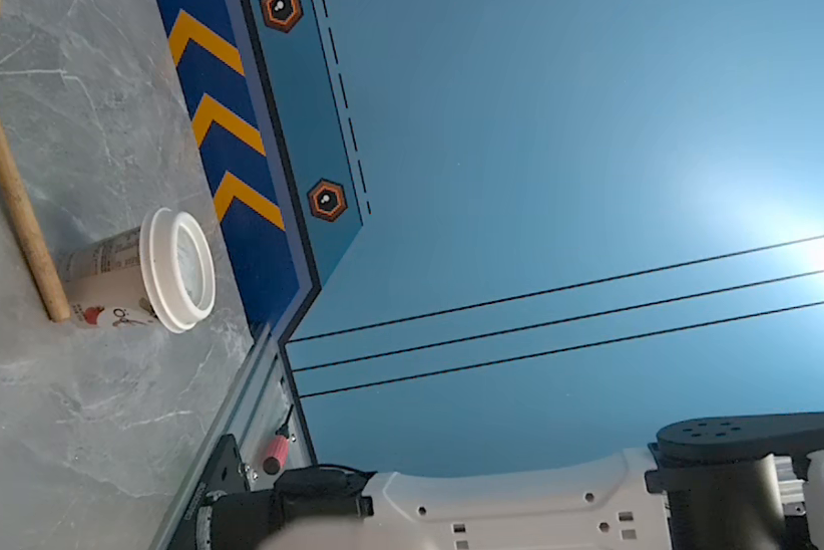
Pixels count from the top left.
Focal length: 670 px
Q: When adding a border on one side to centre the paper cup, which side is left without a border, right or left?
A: Right
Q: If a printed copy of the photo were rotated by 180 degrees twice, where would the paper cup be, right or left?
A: Left
